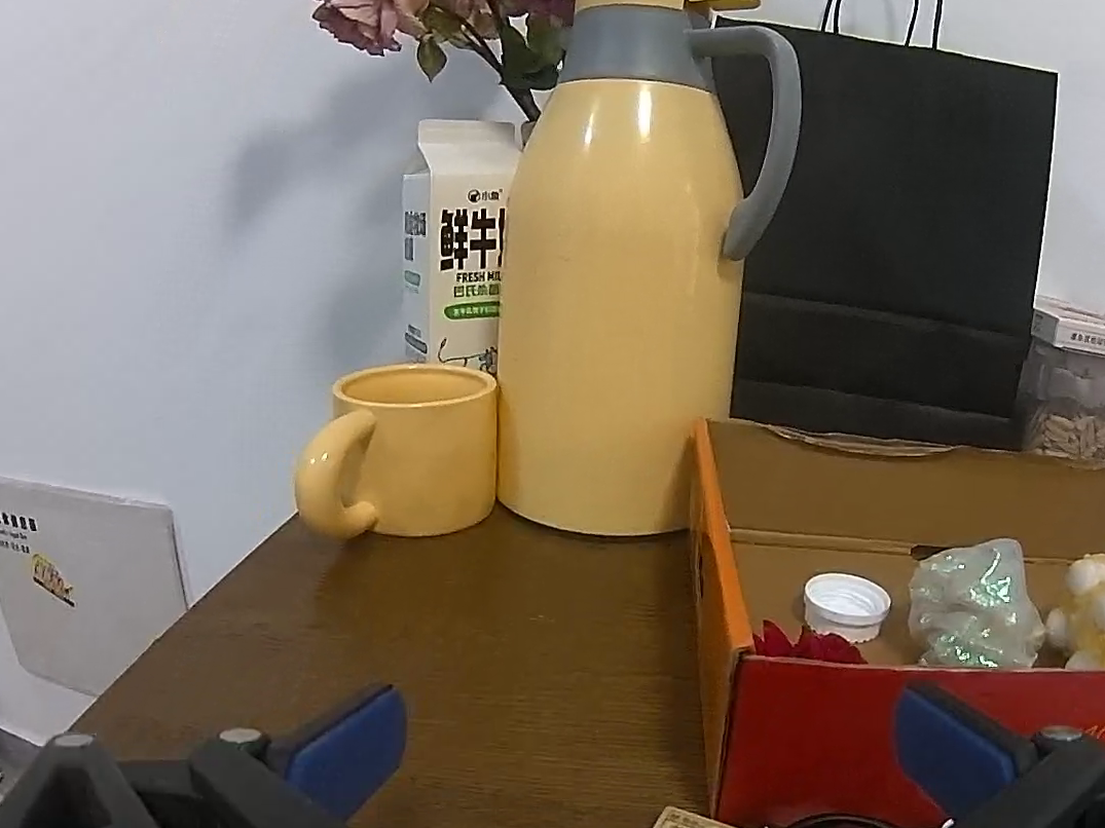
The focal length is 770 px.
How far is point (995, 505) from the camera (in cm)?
42.6
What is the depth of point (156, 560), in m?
0.776
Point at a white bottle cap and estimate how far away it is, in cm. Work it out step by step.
Location: (841, 603)
Endpoints: (804, 594), (884, 617)
Span in pixels = sqrt((884 - 804)^2 + (617 - 594)^2) = 83 px
Physical span ≈ 3.9 cm
Distance from the camera = focal length * physical span / span in pixels = 770 * 3.9 / 83 = 36.2 cm
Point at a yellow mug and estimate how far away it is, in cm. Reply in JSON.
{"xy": [407, 450], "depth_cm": 39.1}
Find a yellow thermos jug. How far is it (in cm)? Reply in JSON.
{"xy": [635, 227], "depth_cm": 36.9}
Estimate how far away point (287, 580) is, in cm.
35.5
